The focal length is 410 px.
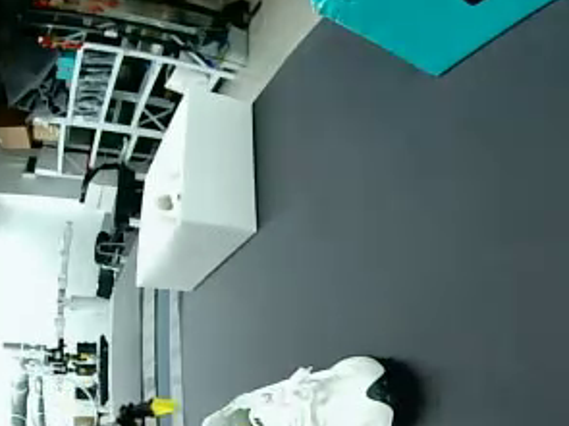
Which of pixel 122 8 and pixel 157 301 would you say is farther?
pixel 122 8

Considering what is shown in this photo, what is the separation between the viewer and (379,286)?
0.423m

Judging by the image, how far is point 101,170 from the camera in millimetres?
3782

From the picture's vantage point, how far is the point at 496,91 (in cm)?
33.5

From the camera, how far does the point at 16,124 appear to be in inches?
158.04

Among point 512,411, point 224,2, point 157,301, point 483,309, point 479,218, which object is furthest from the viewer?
point 224,2

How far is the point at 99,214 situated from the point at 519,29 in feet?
17.598

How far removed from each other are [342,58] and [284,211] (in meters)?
0.255

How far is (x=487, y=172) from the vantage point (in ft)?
1.088

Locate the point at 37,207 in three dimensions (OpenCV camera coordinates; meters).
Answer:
(-3.217, -0.258, 4.650)

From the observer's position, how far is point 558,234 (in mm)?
260

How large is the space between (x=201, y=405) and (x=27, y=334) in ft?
14.201

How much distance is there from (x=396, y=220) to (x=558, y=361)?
0.737 ft

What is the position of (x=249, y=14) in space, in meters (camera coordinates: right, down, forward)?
(-0.337, -1.974, 3.631)

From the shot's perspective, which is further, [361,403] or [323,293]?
[323,293]

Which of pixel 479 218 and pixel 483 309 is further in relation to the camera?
pixel 479 218

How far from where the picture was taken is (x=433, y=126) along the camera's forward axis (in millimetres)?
399

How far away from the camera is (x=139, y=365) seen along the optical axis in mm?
1539

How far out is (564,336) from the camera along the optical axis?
0.235 metres

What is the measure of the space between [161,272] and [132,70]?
4069 millimetres

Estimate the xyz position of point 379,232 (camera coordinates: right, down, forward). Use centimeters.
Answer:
(10.4, 1.9, 44.0)

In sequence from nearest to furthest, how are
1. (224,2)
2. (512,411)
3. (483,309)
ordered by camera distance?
1. (512,411)
2. (483,309)
3. (224,2)

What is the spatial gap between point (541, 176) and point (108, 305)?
4.158m
